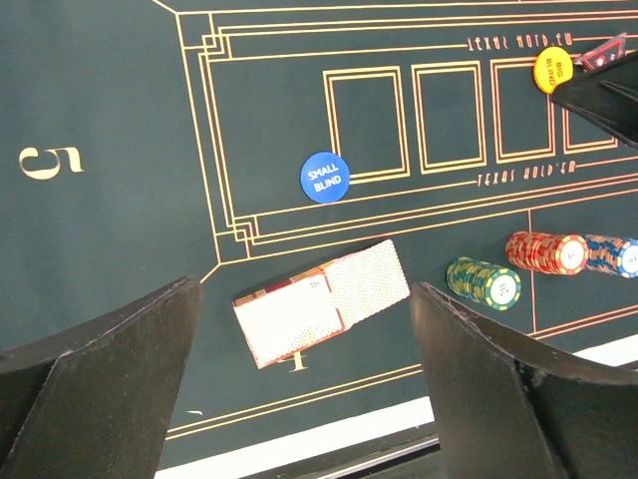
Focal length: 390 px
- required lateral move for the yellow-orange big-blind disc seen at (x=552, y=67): Right.
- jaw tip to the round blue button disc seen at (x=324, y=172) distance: 24.2 cm.
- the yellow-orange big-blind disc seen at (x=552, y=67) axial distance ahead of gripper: 33.9 cm.
